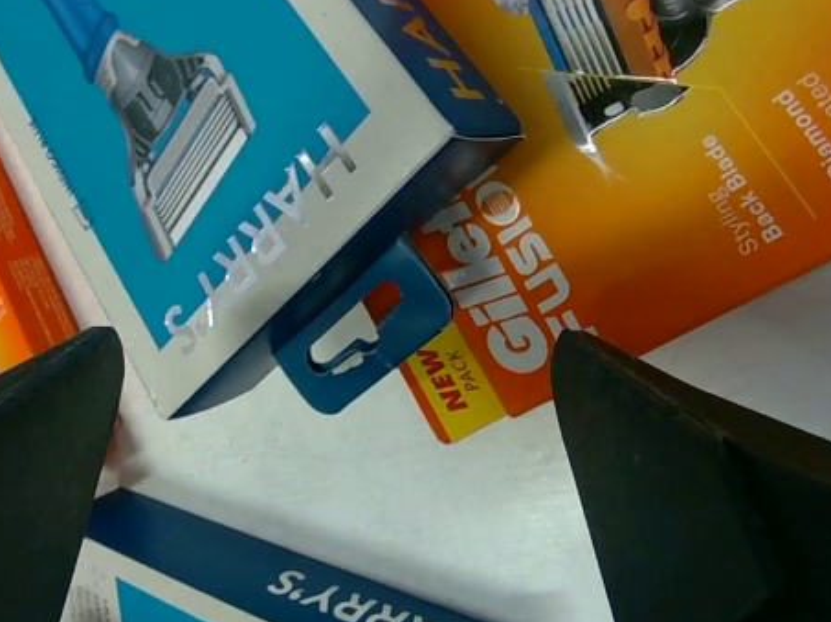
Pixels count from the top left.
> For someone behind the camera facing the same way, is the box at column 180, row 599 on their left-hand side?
Yes.
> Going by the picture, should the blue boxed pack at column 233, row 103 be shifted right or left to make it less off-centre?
Right.
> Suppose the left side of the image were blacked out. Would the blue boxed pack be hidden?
Yes.
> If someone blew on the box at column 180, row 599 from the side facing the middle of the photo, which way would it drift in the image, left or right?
Left.
